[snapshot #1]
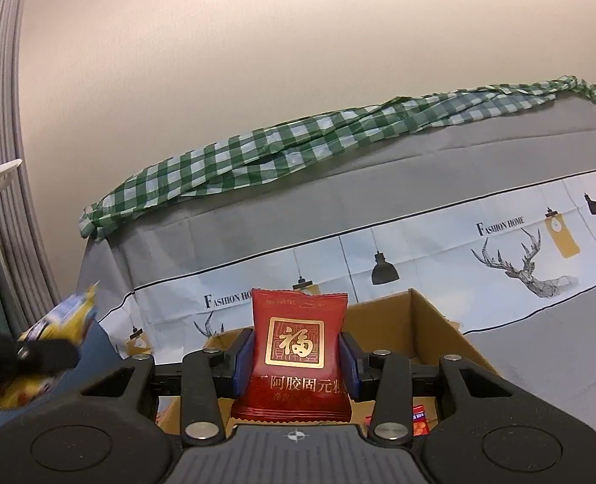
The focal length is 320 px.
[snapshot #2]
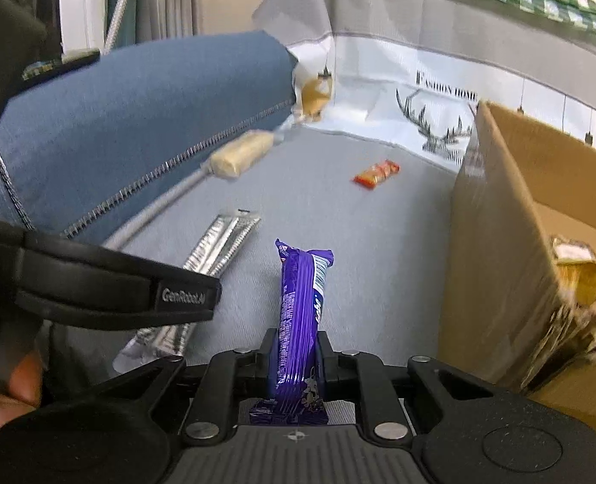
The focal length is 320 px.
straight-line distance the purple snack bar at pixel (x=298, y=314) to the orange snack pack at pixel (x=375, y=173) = 290 millimeters
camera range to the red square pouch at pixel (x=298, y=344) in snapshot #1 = 132 millimeters
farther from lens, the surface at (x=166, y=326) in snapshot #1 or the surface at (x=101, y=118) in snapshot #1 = the surface at (x=101, y=118) in snapshot #1
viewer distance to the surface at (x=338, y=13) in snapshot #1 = 769 millimeters
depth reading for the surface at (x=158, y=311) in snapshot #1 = 670 millimeters
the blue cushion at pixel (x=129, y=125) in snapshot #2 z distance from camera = 259 millimeters
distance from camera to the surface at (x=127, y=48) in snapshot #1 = 798 millimeters
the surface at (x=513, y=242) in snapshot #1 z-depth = 592 millimeters
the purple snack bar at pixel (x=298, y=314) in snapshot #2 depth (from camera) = 142 millimeters
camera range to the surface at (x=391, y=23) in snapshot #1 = 764 millimeters
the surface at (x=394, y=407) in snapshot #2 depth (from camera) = 63 millimeters
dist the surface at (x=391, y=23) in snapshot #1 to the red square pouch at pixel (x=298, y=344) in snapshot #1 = 981 millimeters
